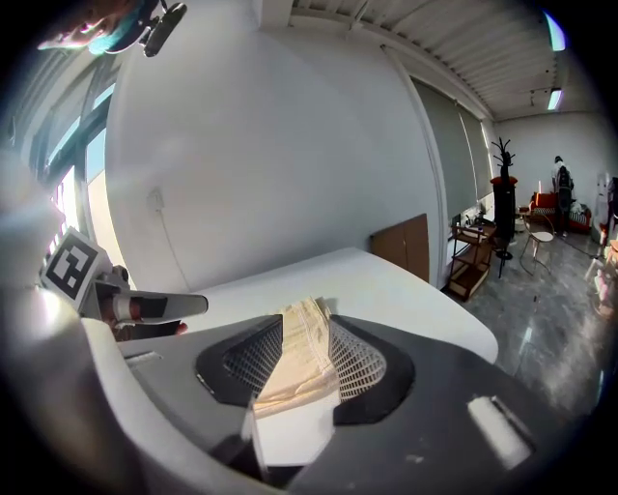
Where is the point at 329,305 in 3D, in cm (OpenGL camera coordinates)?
(5.1, -14.0, -31.9)

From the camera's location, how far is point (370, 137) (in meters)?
0.731

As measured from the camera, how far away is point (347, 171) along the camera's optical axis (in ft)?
2.412

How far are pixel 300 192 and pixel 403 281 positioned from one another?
1.914 feet

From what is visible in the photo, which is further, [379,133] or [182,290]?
[379,133]

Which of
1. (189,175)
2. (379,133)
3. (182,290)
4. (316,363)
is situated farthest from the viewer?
(379,133)

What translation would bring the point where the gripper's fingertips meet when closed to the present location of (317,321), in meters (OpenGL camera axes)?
(0.026, -0.096, -0.159)

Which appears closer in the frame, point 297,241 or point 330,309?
point 330,309

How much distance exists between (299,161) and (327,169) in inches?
5.95

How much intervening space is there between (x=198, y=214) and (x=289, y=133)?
23.46 inches

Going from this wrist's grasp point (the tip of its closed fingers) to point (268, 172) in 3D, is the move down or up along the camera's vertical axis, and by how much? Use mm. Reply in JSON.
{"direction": "up", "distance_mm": 399}

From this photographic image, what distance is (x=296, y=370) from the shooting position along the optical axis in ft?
0.620

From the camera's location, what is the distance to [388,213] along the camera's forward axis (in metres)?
0.851

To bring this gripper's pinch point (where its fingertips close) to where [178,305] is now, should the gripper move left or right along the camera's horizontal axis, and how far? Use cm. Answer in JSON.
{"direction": "left", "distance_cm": 14.0}

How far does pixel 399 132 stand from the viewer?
0.775 m

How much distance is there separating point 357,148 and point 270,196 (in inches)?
22.39

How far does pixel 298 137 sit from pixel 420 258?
3.948 feet

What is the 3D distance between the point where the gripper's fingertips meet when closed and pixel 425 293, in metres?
0.291

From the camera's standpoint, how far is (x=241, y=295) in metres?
0.482

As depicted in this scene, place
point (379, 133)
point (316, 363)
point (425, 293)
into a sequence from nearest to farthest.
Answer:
1. point (316, 363)
2. point (425, 293)
3. point (379, 133)

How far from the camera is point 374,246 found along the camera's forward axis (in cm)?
83.4

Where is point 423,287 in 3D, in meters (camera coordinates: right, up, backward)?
(0.252, -0.093, -0.262)

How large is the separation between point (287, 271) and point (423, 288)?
46.5cm

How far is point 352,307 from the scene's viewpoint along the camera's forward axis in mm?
291

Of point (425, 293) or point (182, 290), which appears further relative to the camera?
point (182, 290)

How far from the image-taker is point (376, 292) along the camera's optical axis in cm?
31.2

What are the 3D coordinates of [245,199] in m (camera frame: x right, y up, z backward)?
(-0.292, 0.214, -0.642)
